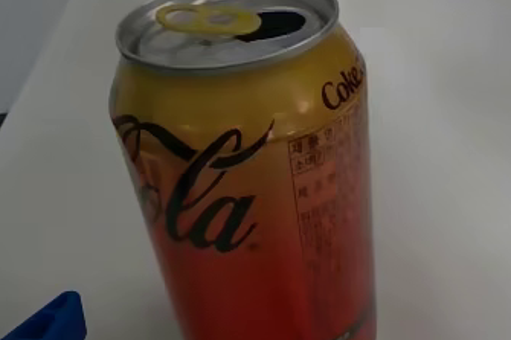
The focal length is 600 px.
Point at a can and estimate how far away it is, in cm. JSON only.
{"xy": [246, 144], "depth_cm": 12.9}
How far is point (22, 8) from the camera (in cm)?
159.0
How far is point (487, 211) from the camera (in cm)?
25.9
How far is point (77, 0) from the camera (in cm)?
53.9
